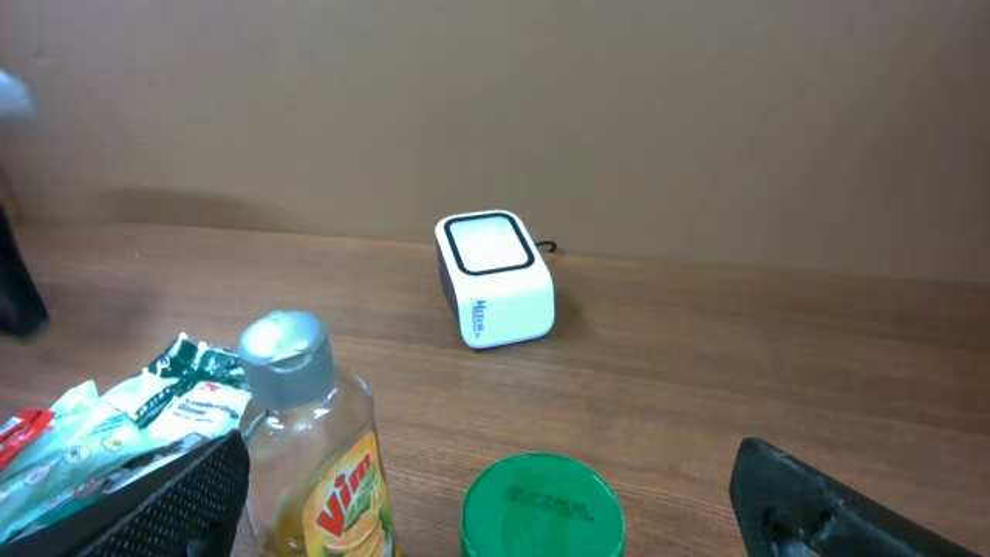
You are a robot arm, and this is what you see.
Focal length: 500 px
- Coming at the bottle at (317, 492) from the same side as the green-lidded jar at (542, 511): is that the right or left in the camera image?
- Right
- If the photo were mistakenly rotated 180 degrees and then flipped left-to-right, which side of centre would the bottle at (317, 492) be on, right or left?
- Left
